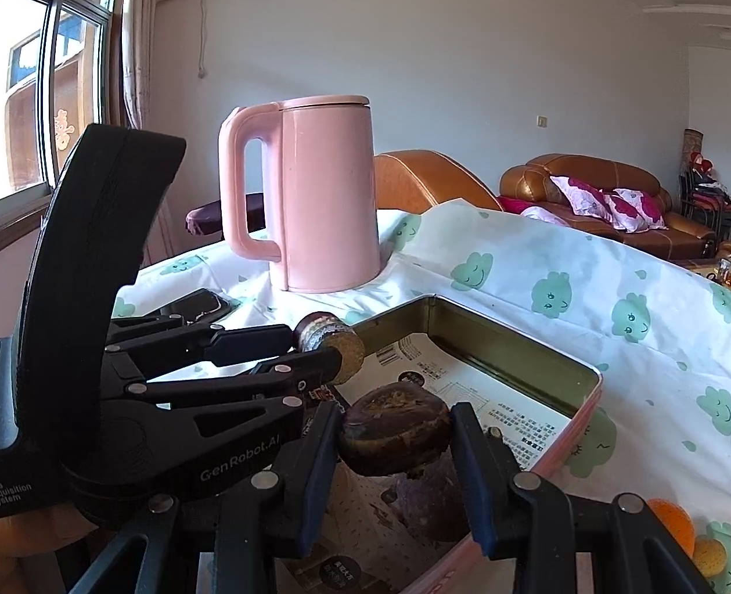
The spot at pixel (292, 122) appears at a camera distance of 321 mm.
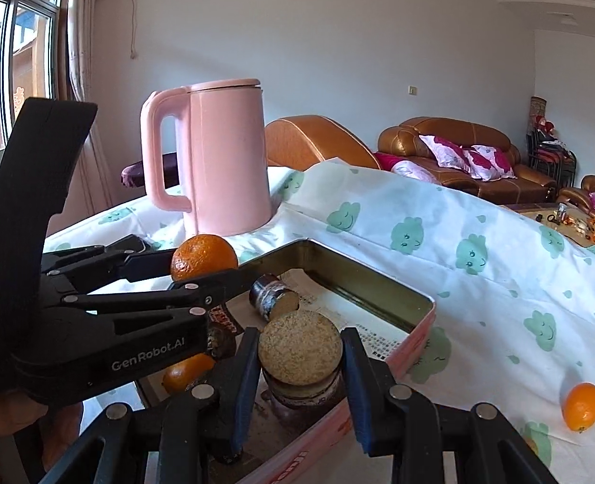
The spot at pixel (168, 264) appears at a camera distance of 189 mm.
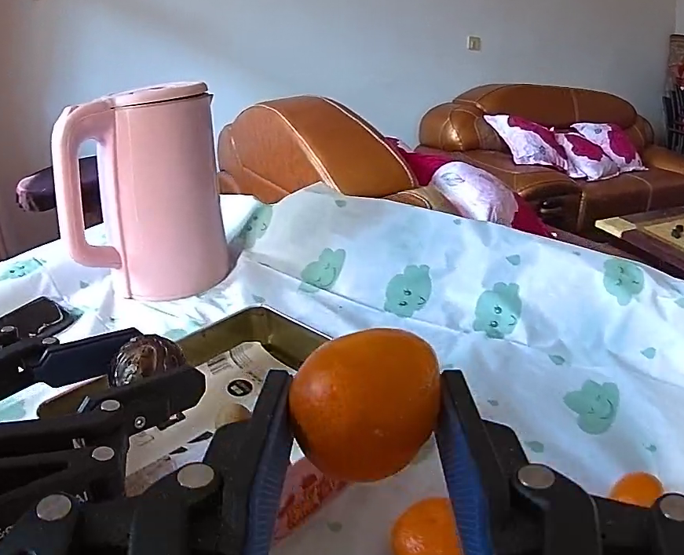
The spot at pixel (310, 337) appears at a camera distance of 349 mm.
